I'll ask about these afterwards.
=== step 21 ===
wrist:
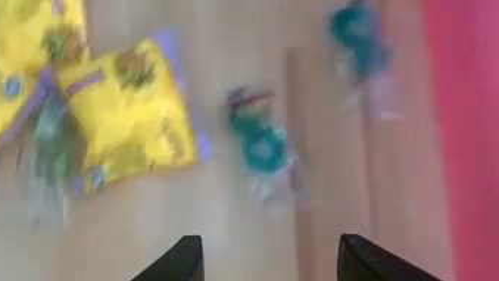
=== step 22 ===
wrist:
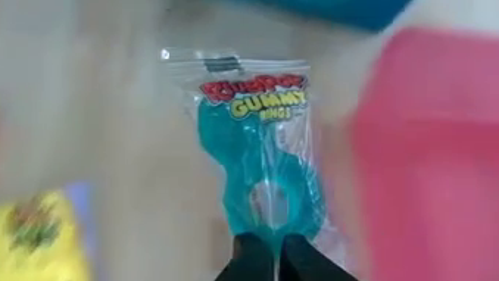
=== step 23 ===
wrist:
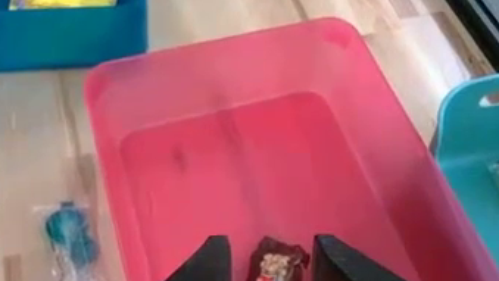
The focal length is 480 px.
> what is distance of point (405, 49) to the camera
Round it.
0.42 meters.
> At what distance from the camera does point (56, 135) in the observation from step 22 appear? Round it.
0.25 meters.
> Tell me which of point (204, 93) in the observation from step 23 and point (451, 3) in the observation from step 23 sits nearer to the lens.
Point (204, 93) in the observation from step 23.
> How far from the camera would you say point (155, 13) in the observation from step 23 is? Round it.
0.43 meters.
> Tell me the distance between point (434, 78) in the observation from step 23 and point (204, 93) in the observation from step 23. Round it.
0.20 meters.
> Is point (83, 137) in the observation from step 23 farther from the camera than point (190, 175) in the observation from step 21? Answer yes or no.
Yes.
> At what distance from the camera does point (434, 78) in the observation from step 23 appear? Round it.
0.41 meters.
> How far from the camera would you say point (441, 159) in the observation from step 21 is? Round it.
0.28 meters.
